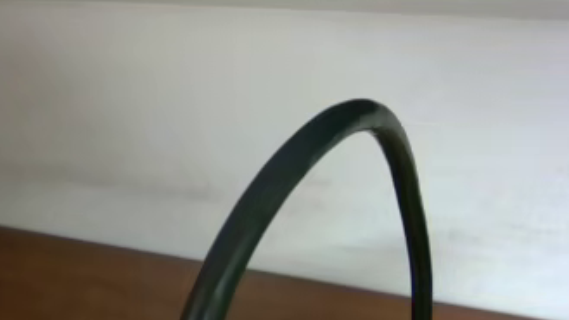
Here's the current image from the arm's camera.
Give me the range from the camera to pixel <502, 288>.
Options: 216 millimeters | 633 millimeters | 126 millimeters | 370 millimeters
633 millimeters
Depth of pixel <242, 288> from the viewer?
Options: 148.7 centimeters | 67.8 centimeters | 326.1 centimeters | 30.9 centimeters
67.8 centimeters
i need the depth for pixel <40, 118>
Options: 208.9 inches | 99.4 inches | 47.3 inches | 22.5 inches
22.5 inches
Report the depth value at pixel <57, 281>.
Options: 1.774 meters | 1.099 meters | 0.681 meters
0.681 meters
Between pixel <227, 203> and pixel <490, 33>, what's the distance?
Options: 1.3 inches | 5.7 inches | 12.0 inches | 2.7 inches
12.0 inches
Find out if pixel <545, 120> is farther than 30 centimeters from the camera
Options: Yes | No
Yes
